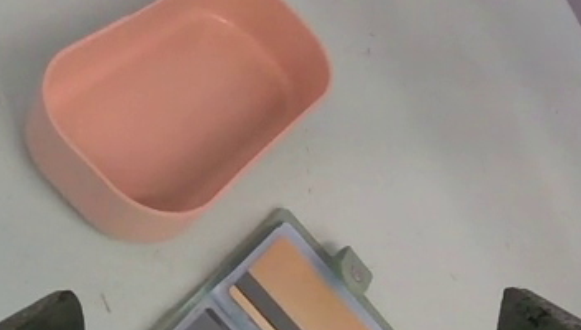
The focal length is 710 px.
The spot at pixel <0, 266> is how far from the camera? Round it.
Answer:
31 centimeters
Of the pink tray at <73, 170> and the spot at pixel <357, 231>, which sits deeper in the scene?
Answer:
the spot at pixel <357, 231>
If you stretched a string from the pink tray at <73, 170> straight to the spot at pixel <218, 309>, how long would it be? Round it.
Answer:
10 centimeters
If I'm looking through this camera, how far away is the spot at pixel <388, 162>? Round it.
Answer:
50 centimeters
